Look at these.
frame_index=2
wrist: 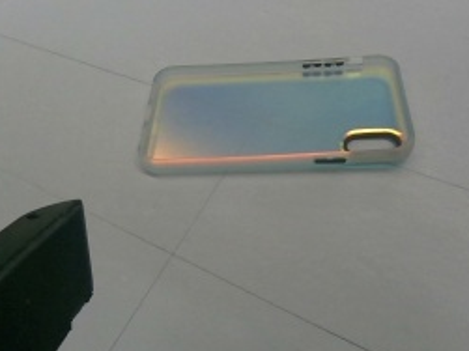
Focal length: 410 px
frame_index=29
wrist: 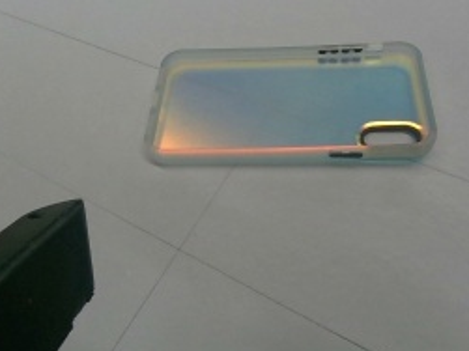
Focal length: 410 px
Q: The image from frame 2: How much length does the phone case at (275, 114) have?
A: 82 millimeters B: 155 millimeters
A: B
